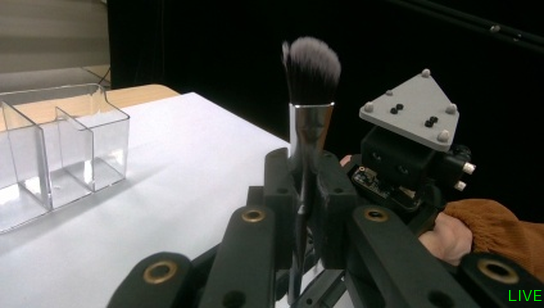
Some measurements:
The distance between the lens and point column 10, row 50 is 1223 mm.
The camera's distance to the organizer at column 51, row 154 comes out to 242 mm.
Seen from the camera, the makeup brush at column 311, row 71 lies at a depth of 73 mm.
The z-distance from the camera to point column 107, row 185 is 318 mm.
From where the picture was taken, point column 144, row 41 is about 1309 mm away.
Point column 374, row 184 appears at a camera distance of 193 mm.
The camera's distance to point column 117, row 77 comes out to 1337 mm.
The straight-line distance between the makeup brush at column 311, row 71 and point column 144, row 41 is 1473 mm.
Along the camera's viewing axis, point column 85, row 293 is 222 mm out.
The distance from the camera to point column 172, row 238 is 291 mm.
